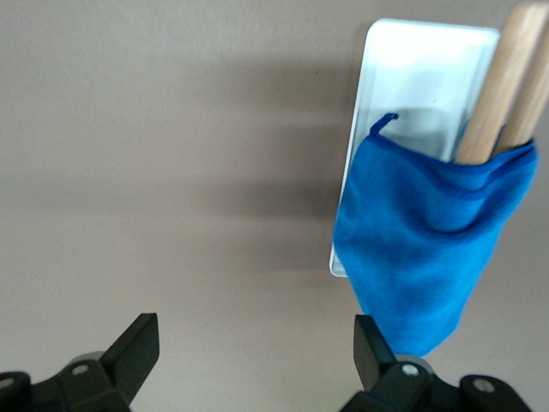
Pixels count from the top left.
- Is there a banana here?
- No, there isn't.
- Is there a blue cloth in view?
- Yes, there is.
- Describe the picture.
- A blue cloth hangs over wooden bars above a white tray on a plain pale surface, with two black gripper fingers at the bottom.
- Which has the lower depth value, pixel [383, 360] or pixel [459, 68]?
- pixel [383, 360]
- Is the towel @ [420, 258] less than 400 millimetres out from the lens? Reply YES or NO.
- YES
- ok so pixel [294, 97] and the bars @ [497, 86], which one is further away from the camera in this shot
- pixel [294, 97]
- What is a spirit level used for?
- It checks whether a surface is level or upright.
